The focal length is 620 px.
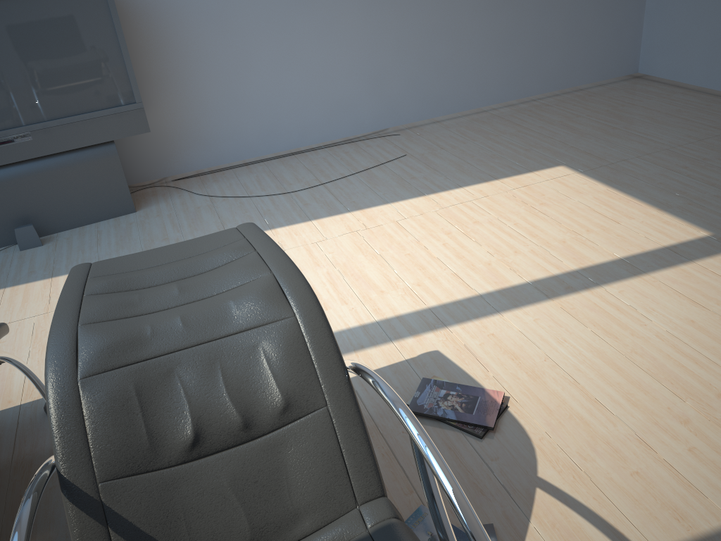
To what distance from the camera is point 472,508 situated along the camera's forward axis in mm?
1109

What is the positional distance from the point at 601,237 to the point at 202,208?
2.50m

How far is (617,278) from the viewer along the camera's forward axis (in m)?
2.89

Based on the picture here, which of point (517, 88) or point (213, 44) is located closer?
point (213, 44)

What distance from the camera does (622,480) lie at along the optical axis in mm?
1903

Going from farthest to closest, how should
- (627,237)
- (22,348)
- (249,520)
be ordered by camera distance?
(627,237), (22,348), (249,520)

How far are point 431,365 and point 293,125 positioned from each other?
9.62ft

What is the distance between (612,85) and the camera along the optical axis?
570 centimetres

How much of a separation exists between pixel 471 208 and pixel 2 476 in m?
2.69

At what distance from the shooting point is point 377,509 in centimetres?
145

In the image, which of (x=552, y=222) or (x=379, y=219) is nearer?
(x=552, y=222)

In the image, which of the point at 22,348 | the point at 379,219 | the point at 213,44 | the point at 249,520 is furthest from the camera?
the point at 213,44

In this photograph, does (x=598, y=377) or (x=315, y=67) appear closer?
(x=598, y=377)

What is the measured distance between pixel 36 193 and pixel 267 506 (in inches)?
127

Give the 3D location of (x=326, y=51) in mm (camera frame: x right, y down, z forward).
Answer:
(-258, -1650, 4713)

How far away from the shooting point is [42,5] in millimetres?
3588

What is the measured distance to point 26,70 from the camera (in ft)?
12.1

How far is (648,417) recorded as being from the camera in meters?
2.12

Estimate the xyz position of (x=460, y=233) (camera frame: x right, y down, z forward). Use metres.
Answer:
(0.55, -0.20, 3.45)

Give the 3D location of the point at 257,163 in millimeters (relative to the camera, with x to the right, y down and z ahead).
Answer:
(-802, -829, 4853)

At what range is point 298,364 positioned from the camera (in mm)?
1588

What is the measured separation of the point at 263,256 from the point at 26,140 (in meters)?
2.70

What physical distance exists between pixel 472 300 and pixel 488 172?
1.59m
